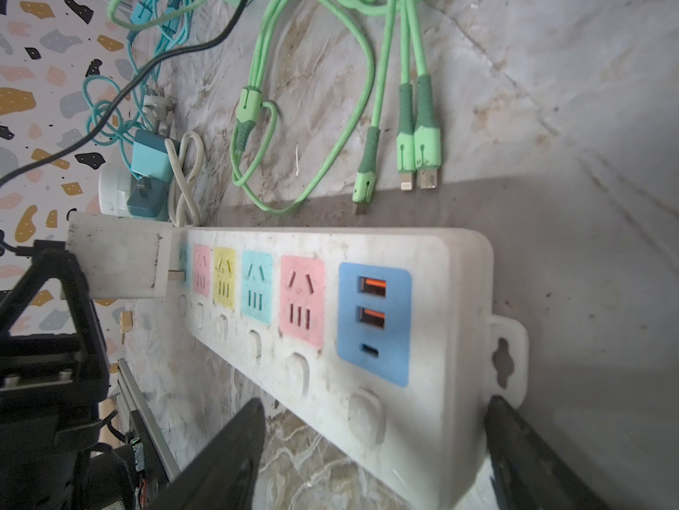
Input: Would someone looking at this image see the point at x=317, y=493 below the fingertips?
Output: Yes.
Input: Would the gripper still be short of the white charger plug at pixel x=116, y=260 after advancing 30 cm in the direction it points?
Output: no
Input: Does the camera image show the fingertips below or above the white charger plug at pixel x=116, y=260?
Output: The fingertips appear below the white charger plug at pixel x=116, y=260 in the camera image.
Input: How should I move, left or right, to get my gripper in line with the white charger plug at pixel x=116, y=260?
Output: Confirmed: left.
